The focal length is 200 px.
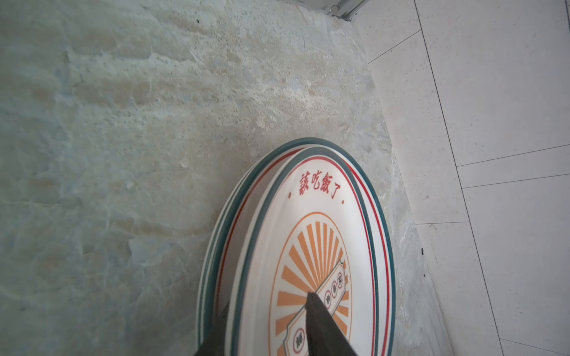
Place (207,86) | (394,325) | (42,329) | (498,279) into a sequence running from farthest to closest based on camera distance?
(498,279), (394,325), (207,86), (42,329)

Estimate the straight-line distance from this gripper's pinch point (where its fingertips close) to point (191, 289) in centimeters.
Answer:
4.7

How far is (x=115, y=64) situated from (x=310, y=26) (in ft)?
0.695

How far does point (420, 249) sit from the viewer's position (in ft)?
1.213

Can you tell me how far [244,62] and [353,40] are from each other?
0.782 feet

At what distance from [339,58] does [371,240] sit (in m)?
0.222

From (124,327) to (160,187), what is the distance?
61 millimetres

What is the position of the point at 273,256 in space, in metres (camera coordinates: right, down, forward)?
(-0.001, 0.036, 0.116)

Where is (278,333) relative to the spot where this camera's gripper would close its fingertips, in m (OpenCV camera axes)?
(0.003, 0.027, 0.021)

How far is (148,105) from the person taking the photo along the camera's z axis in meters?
0.108

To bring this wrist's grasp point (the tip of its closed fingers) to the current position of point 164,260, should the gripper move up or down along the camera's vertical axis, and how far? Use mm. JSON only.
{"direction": "up", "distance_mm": 17}

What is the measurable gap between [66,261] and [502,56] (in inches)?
18.49

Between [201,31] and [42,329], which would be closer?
[42,329]

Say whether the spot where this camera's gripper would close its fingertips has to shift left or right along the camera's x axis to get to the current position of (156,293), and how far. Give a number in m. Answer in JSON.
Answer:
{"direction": "left", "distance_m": 0.057}

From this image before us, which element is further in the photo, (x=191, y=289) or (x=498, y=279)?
(x=498, y=279)

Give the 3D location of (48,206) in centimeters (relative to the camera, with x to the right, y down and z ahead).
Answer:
(-9.0, 0.6, 7.9)

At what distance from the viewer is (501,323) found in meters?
0.374

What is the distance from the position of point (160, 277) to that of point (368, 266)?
0.176 m

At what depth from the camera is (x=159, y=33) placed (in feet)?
0.385

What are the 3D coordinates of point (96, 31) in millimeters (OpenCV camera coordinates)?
(-88, -73, 98)

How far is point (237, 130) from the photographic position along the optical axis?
5.59 inches

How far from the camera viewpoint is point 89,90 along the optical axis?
93 mm

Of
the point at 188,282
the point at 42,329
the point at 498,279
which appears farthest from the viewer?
the point at 498,279

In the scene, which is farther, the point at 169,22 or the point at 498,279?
the point at 498,279

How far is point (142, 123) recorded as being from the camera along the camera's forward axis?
4.12 inches

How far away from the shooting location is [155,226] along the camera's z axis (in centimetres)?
10.1

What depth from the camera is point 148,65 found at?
111 mm
